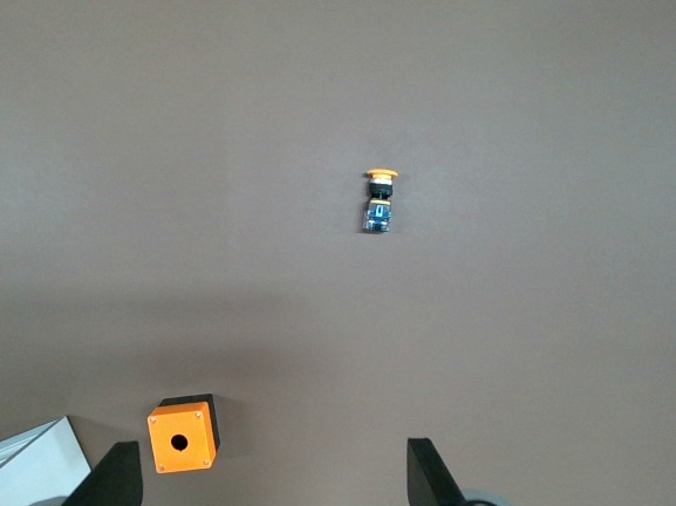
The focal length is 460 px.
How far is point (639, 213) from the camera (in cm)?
59.5
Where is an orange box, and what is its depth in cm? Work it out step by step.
Position in the image: (185, 439)
Edges: (150, 439), (217, 429)
Span in the image = sqrt((217 - 150)**2 + (439 - 429)**2) = 68 px
True span ~ 8.6 cm
Distance = focal length * true span / span in the image = 460 * 8.6 / 68 = 58.2 cm
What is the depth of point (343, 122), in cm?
58.8
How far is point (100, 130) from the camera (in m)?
0.595
